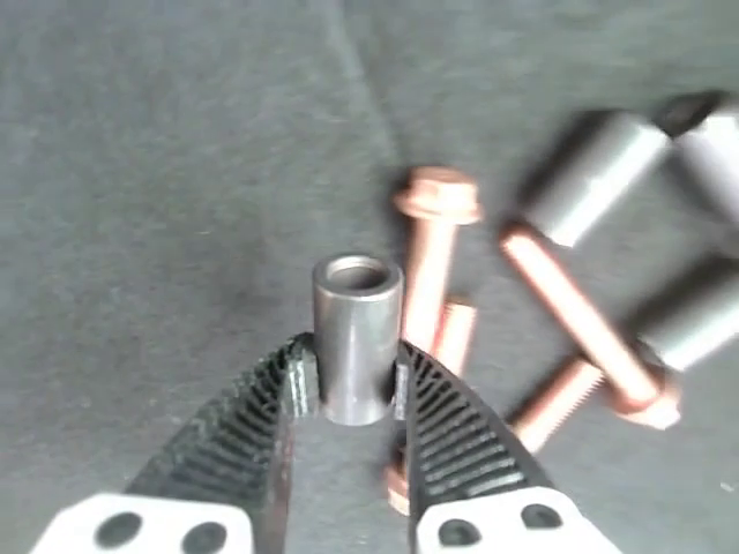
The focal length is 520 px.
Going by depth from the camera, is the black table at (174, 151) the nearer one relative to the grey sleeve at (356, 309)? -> No
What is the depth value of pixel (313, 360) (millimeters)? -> About 122 mm
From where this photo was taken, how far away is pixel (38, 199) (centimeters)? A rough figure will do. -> About 15 cm
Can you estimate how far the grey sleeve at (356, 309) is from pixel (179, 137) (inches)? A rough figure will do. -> About 3 in
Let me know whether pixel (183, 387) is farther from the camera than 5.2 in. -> Yes
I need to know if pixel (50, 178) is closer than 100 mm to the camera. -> No
